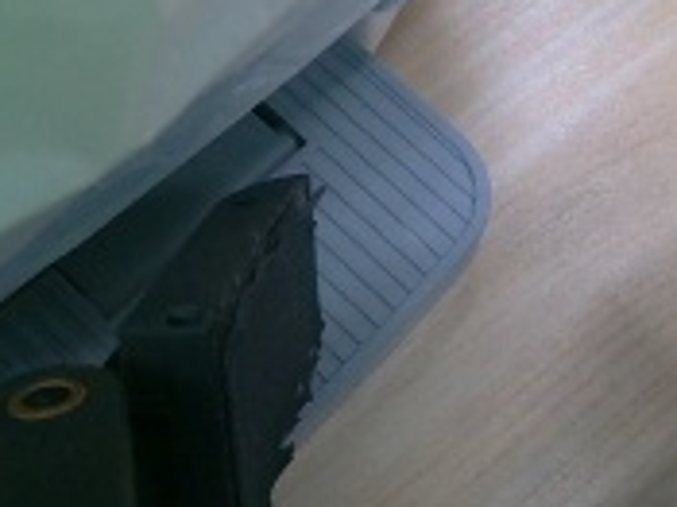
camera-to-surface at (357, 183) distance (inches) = 5
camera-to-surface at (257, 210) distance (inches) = 3
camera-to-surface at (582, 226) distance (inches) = 5
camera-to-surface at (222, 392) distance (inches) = 3
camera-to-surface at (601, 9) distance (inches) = 5
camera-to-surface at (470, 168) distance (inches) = 5
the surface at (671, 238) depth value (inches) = 5
